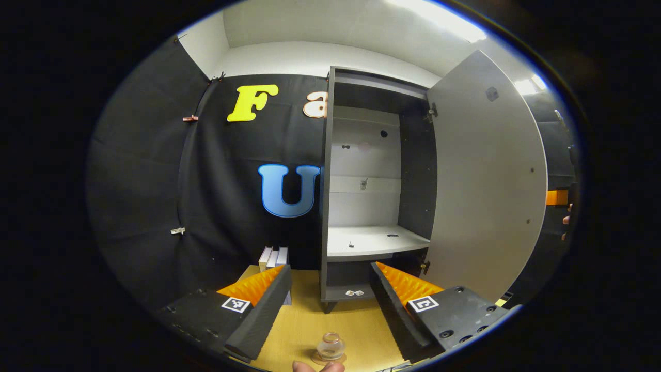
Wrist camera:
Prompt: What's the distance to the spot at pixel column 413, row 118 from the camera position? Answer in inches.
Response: around 23.2 inches

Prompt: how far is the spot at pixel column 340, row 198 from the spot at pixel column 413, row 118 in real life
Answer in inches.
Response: around 20.5 inches

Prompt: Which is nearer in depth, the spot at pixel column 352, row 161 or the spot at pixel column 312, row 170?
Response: the spot at pixel column 352, row 161

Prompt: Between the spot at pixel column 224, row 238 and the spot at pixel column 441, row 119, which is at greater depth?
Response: the spot at pixel column 224, row 238

